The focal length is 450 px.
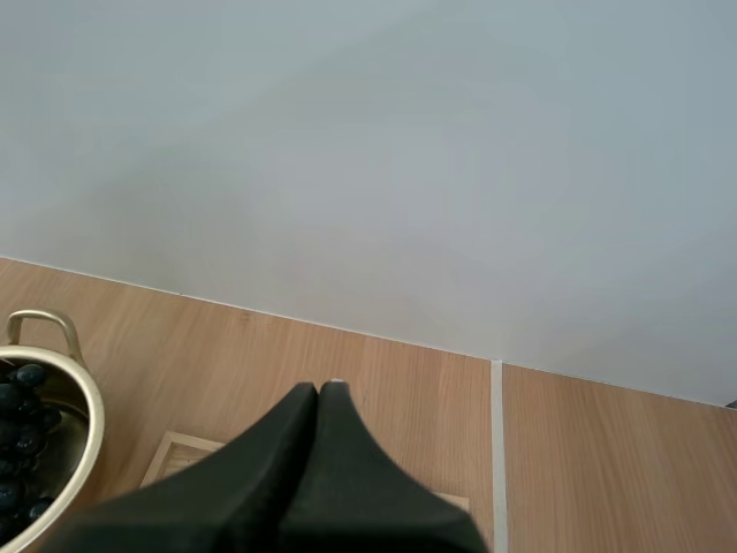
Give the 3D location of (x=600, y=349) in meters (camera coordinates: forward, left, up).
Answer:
(0.442, -0.228, -0.068)

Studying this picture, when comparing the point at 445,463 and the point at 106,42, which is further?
the point at 445,463

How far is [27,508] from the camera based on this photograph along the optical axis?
1.014 feet

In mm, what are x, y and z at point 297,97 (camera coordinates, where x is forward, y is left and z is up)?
(286, 47, 118)

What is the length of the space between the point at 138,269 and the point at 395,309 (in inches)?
10.67

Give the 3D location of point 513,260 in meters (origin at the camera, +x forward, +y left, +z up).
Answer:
(0.368, -0.117, 0.017)

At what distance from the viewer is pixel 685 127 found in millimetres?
261

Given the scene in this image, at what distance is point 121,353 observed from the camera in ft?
1.437

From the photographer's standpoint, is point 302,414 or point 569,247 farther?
point 569,247

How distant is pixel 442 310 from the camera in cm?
43.4

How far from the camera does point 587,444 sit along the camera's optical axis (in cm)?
44.0

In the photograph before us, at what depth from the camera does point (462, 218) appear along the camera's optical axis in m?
0.343

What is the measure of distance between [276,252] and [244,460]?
34.6cm

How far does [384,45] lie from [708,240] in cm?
26.9

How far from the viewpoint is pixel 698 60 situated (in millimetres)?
233

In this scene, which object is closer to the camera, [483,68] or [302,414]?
[302,414]

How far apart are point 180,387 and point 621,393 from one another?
18.02 inches

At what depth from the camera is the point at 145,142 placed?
0.334 meters

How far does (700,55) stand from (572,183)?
95 mm

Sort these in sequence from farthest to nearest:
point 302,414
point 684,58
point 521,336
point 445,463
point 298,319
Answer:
1. point 298,319
2. point 521,336
3. point 445,463
4. point 684,58
5. point 302,414

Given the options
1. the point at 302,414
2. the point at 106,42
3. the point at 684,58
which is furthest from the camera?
the point at 106,42

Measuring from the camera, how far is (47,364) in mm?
349

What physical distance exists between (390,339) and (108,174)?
0.307m
